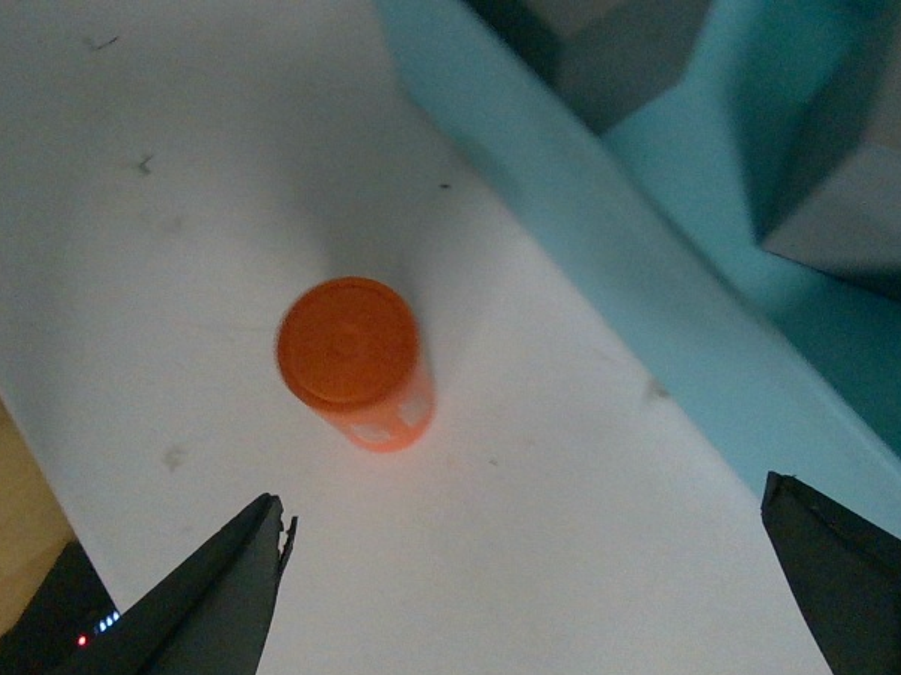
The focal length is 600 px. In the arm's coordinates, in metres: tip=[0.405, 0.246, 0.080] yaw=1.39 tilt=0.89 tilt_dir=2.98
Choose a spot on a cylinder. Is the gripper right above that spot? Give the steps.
Cylinder: at (353, 360)
Going straight down, the gripper lands at: (473, 554)
Offset right in the picture ~ -0.039 m
Offset up in the picture ~ 0.052 m
Picture right, in the arm's axes = (cos(yaw), sin(yaw)) = (cos(1.39), sin(1.39)) = (0.180, 0.984)
Picture up, in the arm's axes = (-sin(yaw), cos(yaw)) = (-0.984, 0.180)
Move = offset right * picture right + offset up * picture up = -0.039 * (0.180, 0.984) + 0.052 * (-0.984, 0.180) = (-0.058, -0.029) m
Goal = tip + move = (0.405, 0.246) + (-0.058, -0.029) = (0.347, 0.217) m
Distance to move = sqrt((-0.058)**2 + (-0.029)**2) = 0.065 m
Lined up (within 0.02 m)? 0.065 >= 0.02, so no
